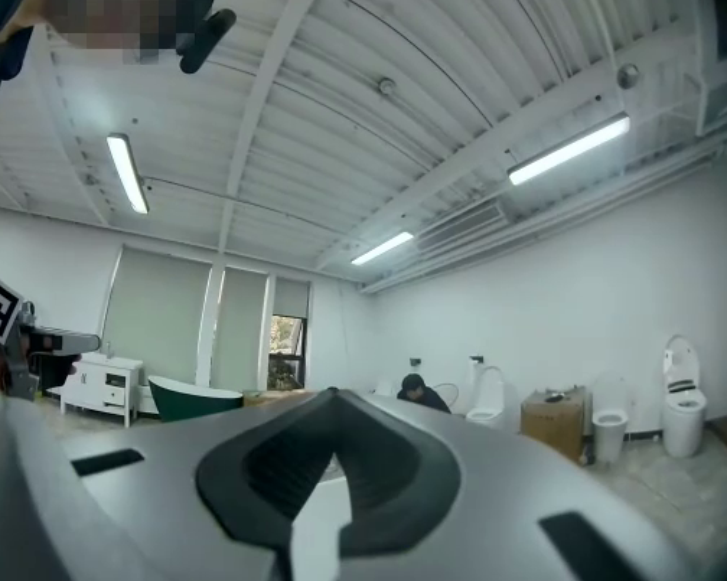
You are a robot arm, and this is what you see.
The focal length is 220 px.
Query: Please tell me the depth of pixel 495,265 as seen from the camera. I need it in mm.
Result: 3009 millimeters
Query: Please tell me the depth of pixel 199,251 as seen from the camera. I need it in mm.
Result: 3042 millimeters
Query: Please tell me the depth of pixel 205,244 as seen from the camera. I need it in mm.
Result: 2908 millimeters
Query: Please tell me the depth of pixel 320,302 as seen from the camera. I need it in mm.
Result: 4262 millimeters
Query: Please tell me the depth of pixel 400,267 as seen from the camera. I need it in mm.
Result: 4173 millimeters
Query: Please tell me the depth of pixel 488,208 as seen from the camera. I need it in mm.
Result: 2325 millimeters
